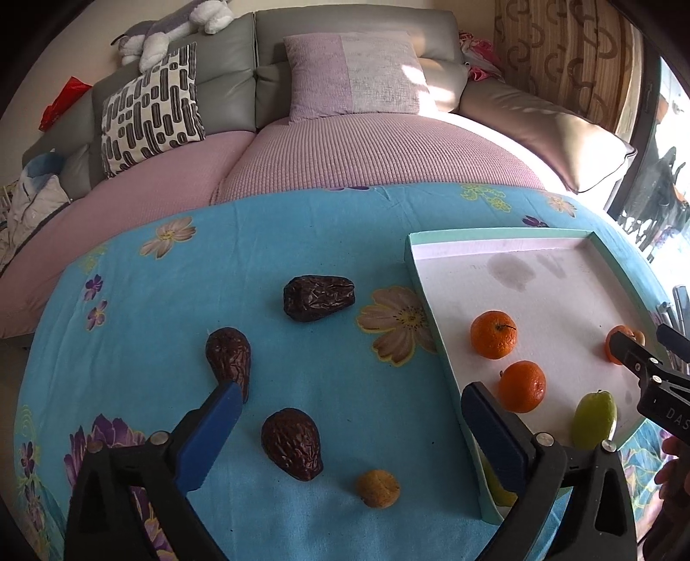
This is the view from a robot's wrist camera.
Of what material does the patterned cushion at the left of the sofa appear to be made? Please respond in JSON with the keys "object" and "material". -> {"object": "patterned cushion", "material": "fabric"}
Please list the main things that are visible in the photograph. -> The photograph shows a sofa with cushions, a plush toy, a curtain, a covered table, a shallow tray holding fruit, several wrinkled dark objects, a small round brown object and parts of a gripper.
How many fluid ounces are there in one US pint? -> 16 US fluid ounces
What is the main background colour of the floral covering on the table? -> The main background colour of the floral covering is blue.
what is distance of point (209, 169) to the camera
I need it in cm. Number only. -> 45.8
The worktop at (302, 242) vs the small brown fruit at (377, 488), which is nearer the lens? -> small brown fruit
